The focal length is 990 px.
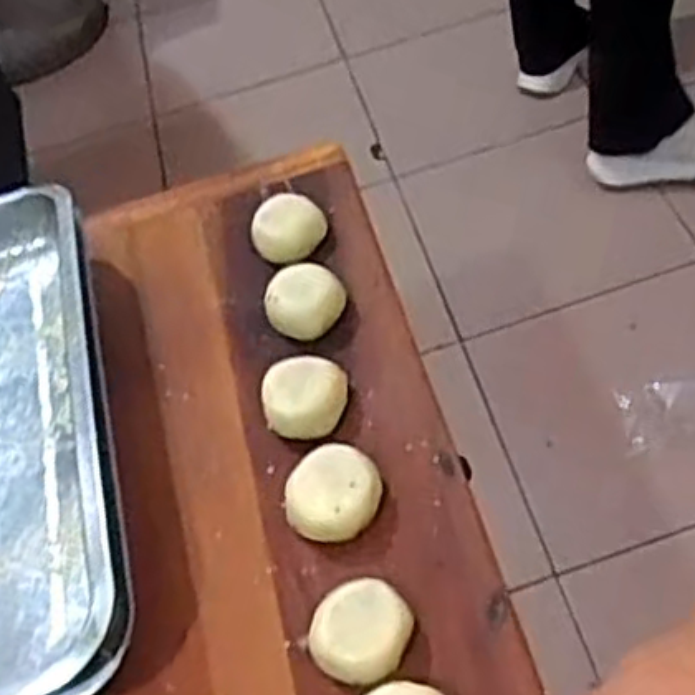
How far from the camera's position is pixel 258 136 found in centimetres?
189.1

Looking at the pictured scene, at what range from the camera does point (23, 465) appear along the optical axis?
625 millimetres

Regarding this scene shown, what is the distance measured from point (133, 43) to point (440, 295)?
114.2cm

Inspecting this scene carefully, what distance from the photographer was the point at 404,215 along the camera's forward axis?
1.668 meters

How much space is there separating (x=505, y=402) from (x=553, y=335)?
13.0cm

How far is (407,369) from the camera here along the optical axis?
2.092ft

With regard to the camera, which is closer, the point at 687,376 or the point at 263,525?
the point at 263,525

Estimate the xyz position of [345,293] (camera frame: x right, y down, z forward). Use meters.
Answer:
(-0.001, -0.037, 0.669)

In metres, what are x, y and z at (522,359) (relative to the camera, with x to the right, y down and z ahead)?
(0.256, 0.018, 1.429)

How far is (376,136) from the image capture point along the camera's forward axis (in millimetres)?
1831

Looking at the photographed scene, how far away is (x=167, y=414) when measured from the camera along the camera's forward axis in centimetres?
66.8

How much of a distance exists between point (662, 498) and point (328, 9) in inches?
61.57

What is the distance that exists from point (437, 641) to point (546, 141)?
1308 millimetres

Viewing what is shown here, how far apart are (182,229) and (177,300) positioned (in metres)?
0.066

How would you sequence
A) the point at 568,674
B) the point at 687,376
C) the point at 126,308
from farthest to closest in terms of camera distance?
1. the point at 687,376
2. the point at 568,674
3. the point at 126,308

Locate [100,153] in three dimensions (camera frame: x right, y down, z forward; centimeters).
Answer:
(-48.7, -38.8, 201.0)

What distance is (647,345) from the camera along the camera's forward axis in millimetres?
1394

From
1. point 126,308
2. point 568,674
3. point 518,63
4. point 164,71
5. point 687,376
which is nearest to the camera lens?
point 126,308

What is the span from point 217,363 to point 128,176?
140.9 cm

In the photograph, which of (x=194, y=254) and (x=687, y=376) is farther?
(x=687, y=376)

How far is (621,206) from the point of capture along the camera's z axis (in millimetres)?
1579

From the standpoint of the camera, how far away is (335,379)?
619mm

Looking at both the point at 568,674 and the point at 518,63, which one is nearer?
the point at 568,674
